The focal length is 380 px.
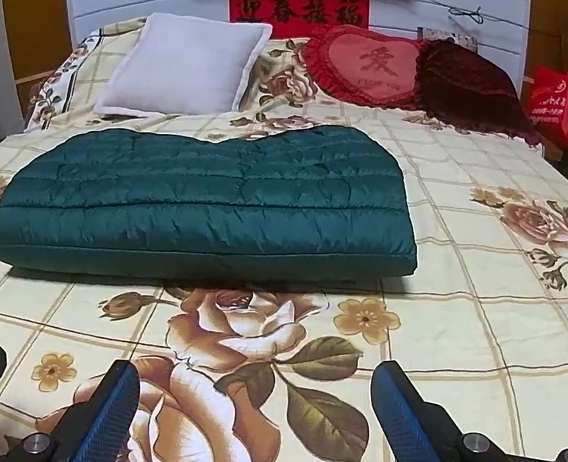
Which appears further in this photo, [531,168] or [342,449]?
[531,168]

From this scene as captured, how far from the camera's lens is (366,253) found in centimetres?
33.0

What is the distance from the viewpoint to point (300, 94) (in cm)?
115.6

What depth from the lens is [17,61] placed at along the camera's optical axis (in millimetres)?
1207

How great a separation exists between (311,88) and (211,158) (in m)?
0.888

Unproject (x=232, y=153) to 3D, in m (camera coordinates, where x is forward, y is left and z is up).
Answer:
(0.430, 0.059, 0.090)

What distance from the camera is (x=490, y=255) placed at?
0.425 meters

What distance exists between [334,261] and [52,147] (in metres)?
0.752

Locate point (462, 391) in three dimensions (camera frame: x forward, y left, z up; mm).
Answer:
(263, -149, -126)

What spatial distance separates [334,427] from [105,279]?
28.0 centimetres

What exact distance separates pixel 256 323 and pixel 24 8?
1628mm

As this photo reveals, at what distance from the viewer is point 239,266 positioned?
34.1 cm

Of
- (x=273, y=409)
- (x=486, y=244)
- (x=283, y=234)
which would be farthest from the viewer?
(x=486, y=244)

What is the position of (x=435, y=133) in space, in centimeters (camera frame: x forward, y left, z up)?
(83.3, -36.4, 23.7)

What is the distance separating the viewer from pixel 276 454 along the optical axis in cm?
22.3

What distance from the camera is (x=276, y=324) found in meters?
0.328

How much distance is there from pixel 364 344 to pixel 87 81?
114.4cm

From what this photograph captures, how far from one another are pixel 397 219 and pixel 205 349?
0.680 feet

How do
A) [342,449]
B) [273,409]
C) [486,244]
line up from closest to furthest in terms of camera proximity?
[342,449]
[273,409]
[486,244]

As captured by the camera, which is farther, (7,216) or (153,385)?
(7,216)

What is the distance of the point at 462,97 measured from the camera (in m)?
1.127

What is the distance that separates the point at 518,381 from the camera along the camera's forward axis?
266 mm

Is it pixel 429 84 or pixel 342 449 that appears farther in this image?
pixel 429 84
